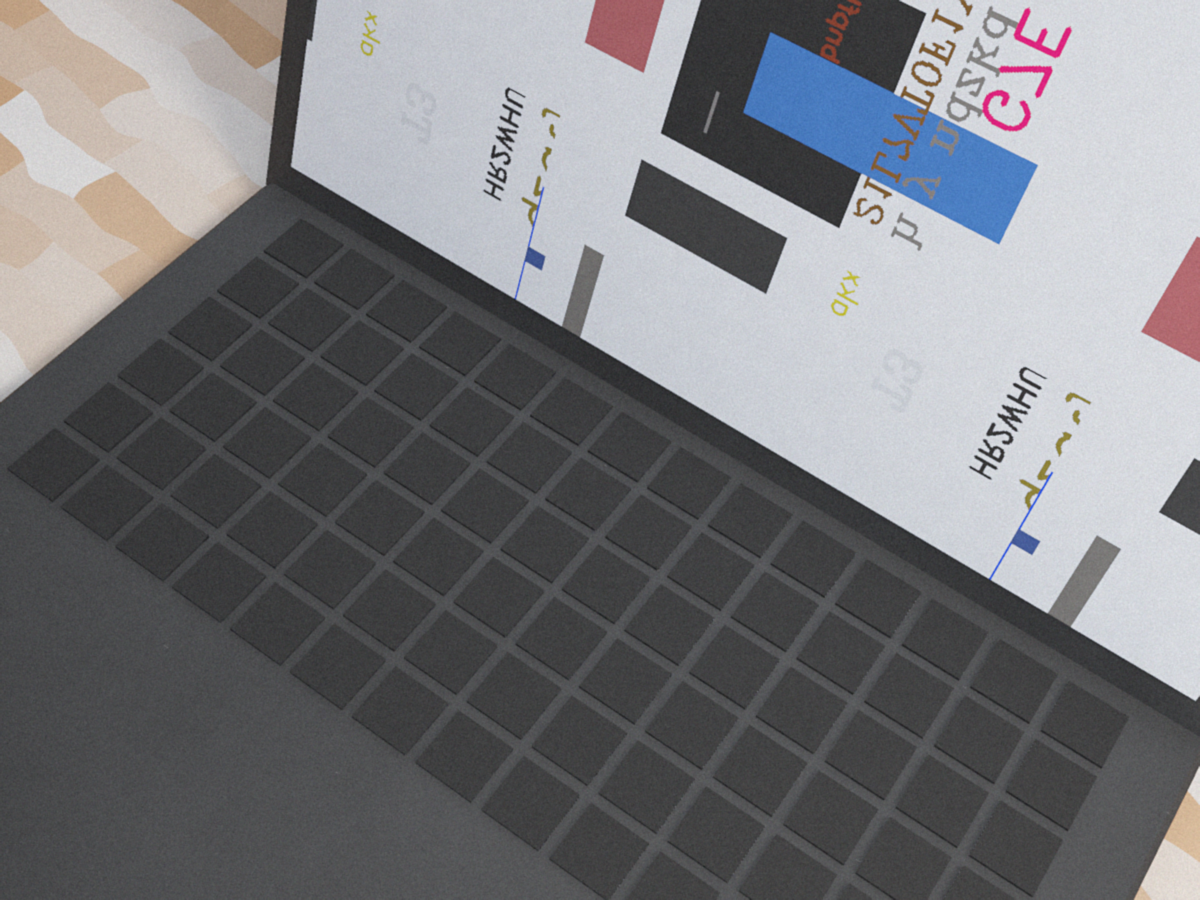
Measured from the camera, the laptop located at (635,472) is 39.0 centimeters away.
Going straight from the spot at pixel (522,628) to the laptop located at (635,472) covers 5.4 centimeters.
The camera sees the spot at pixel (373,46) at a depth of 39.8 centimeters.
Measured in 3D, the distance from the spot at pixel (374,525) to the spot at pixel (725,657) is 9.4 centimeters.
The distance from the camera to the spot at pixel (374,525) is 37.5 centimeters.
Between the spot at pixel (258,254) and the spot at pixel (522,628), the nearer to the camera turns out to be the spot at pixel (522,628).
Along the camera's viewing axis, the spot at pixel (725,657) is 36.0 centimeters out.
